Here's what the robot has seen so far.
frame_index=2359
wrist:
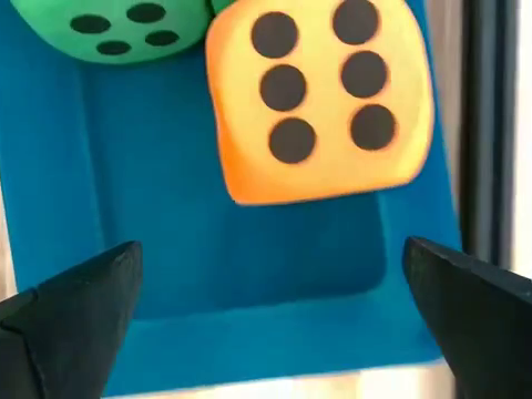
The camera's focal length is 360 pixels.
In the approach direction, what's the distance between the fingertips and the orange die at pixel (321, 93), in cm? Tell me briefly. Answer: 3.6 centimetres from the fingertips.
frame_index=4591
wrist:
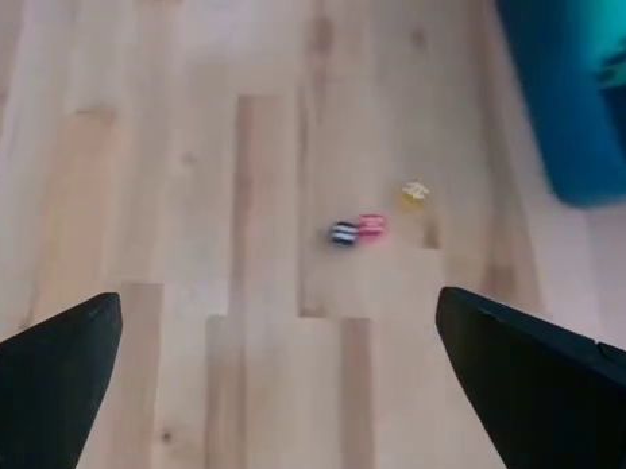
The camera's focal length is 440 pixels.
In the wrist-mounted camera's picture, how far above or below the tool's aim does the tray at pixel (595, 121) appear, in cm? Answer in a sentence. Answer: The tray at pixel (595, 121) is 3.4 centimetres up.
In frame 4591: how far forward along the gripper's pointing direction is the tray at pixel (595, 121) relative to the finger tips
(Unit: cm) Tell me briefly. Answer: 13.3 centimetres or so.
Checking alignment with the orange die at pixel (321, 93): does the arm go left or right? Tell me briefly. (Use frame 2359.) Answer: The orange die at pixel (321, 93)? right.
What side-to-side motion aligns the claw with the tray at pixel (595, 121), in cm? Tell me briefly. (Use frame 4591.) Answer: About 16.6 centimetres right, I think.
